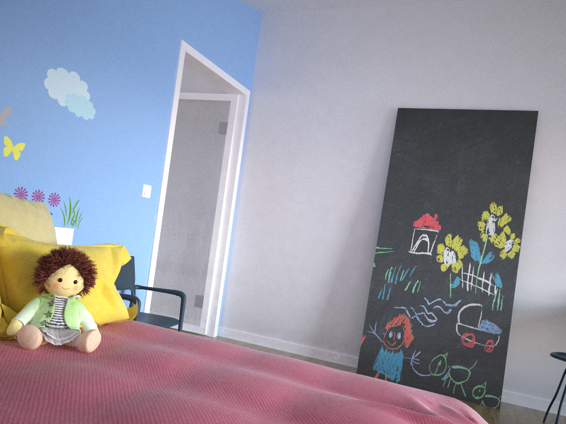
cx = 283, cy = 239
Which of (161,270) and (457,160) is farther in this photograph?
(161,270)

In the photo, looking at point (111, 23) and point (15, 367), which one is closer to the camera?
point (15, 367)

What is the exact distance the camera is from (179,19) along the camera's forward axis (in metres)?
3.22

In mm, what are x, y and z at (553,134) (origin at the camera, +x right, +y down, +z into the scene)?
(1843, -714, 3340)

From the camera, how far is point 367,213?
12.5 ft

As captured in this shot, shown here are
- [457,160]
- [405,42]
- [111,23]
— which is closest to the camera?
[111,23]

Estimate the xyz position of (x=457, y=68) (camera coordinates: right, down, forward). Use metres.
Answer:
(1.28, -1.25, 3.60)

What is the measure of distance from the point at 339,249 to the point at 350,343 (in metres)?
0.73

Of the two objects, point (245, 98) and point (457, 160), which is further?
point (245, 98)

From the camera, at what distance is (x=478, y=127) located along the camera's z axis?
11.4ft

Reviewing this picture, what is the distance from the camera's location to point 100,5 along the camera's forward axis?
8.54 feet

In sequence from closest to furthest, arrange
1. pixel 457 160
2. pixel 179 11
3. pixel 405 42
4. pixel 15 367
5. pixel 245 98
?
pixel 15 367, pixel 179 11, pixel 457 160, pixel 405 42, pixel 245 98

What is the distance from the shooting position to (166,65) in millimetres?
3155

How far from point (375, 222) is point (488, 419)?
1.56 m

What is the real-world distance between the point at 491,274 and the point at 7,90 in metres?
3.00

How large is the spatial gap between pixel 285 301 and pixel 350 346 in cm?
64

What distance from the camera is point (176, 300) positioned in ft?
14.0

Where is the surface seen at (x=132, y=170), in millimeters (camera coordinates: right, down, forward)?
(-917, -420, 2991)

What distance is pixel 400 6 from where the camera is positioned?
3792 mm

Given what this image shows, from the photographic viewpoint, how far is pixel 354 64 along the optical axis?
154 inches

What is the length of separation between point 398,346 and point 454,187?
1197 millimetres

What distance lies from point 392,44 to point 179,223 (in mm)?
2285

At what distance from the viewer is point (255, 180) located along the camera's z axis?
4.19 metres
